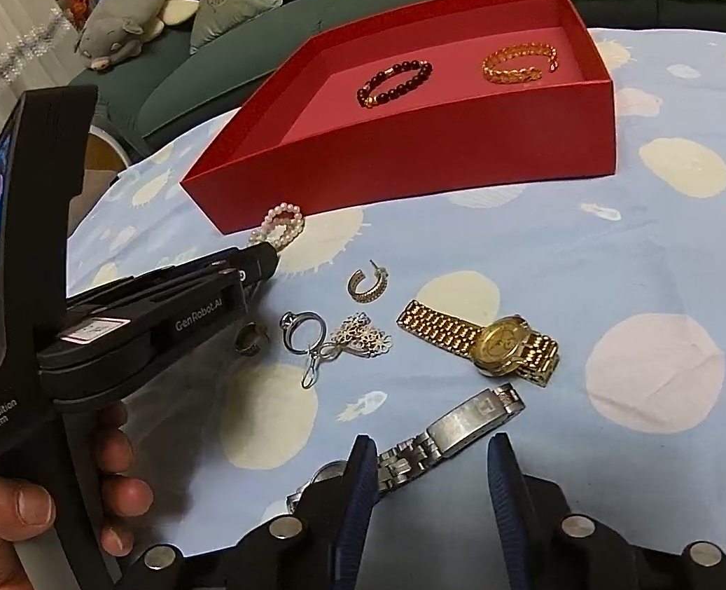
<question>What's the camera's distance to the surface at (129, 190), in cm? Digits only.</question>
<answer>48</answer>
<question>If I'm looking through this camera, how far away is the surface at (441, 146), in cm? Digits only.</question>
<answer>18</answer>
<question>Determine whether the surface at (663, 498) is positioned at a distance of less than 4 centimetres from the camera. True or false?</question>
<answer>false</answer>
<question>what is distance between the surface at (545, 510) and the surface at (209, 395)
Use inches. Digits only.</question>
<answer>6</answer>
